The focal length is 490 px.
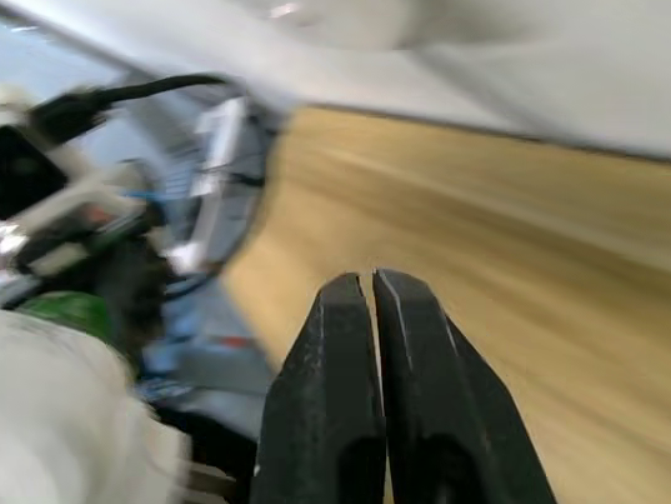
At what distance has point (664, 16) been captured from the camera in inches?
6.76

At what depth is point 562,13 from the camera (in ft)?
0.65

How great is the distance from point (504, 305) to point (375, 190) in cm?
18.5

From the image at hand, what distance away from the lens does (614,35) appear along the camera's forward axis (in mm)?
197

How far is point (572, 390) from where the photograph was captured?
0.28 metres

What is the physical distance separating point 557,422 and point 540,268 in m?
0.09

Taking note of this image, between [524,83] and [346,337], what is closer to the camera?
[346,337]

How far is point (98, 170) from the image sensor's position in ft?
0.76

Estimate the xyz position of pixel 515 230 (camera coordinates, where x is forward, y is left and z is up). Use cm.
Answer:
(33.3, -12.2, 1.5)

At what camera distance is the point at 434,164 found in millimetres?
413

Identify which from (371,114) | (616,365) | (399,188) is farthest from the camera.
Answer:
(371,114)

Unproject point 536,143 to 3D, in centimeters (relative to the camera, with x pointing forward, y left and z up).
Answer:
(34.3, -14.2, 7.7)

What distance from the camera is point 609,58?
0.713 feet

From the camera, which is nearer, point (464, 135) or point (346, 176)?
point (464, 135)

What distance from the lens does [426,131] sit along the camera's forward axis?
432 mm

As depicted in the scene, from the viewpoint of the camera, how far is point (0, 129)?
19.1 cm

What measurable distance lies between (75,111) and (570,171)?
287mm

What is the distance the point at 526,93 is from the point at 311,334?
0.28m

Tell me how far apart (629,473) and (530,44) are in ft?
0.71

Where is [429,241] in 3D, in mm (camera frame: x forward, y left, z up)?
(390, -74, 8)

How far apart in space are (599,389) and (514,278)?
0.280 feet

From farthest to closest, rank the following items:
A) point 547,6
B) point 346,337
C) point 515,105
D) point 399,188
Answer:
point 399,188
point 515,105
point 547,6
point 346,337

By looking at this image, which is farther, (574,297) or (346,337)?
(574,297)
